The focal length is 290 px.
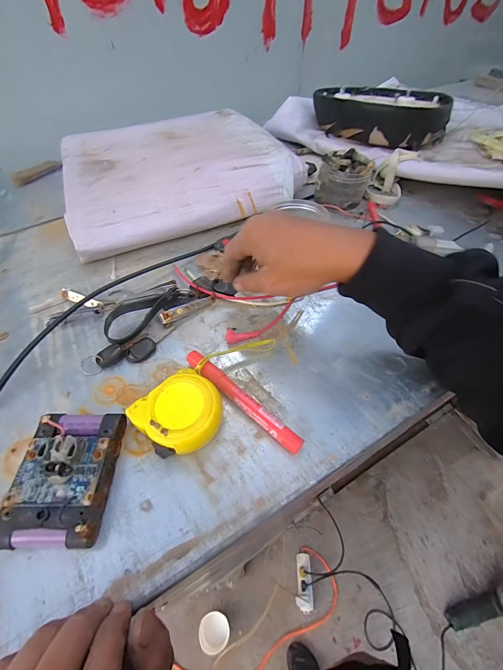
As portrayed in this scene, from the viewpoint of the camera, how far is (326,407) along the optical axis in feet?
0.94

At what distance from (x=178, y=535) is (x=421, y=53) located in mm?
1574

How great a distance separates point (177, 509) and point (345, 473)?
1258 millimetres

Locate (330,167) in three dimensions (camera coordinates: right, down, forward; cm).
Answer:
(12.6, -26.8, 45.9)

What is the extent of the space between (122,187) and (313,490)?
4.237 feet

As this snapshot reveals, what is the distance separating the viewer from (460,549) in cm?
120.0

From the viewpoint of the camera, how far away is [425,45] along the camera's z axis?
102.5 cm

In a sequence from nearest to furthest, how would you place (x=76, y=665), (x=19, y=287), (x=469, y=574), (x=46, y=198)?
(x=76, y=665), (x=19, y=287), (x=46, y=198), (x=469, y=574)

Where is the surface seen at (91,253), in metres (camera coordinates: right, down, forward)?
(-0.212, -0.108, 0.380)

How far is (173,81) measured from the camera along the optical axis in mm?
730

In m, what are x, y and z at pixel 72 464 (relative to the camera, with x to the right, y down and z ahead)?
(-0.139, 0.100, 0.228)

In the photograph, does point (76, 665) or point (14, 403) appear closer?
point (76, 665)

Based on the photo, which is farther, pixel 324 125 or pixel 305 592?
pixel 305 592

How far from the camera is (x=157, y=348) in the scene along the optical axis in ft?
1.07

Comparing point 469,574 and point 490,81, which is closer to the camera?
point 490,81

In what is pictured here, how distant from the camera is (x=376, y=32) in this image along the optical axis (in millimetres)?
925

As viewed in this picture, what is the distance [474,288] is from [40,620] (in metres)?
0.36

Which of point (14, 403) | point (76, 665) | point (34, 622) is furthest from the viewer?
point (14, 403)

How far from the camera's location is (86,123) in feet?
2.28

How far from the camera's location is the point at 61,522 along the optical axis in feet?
0.68

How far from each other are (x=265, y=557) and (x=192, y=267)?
4.057 feet

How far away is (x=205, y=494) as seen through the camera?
0.786ft

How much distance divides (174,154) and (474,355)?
0.50m
